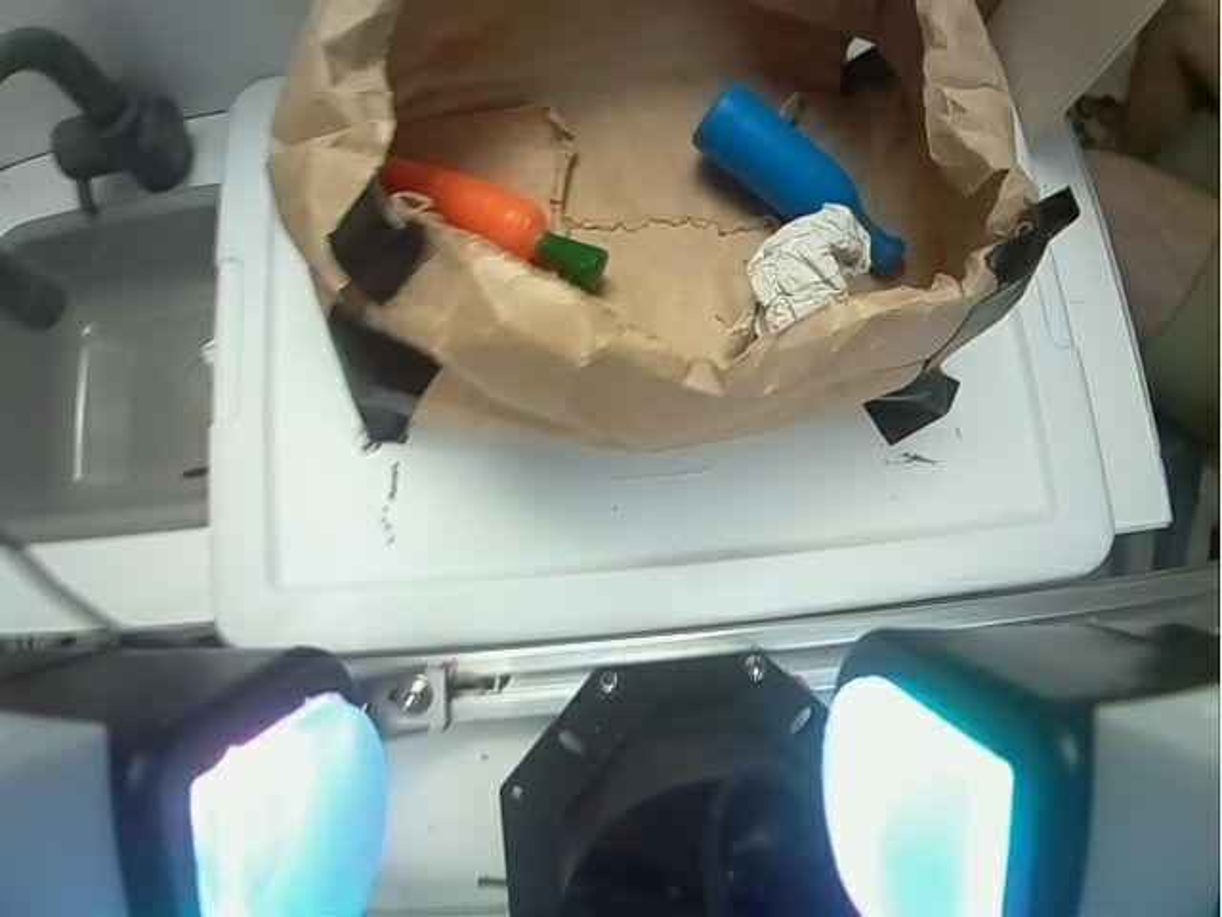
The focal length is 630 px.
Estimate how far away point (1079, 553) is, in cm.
26.9
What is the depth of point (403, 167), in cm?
29.0
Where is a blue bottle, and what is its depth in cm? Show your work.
Pixel: (745, 134)
Endpoints: (781, 214), (828, 156)
Apparent size = sqrt((828 - 781)**2 + (214 - 156)**2) = 75 px
Real size ~ 3.1 cm
Depth = focal length * real size / apparent size = 630 * 3.1 / 75 = 26.0 cm
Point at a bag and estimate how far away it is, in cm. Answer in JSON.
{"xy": [569, 104], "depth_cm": 31.1}
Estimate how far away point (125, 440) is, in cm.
37.2
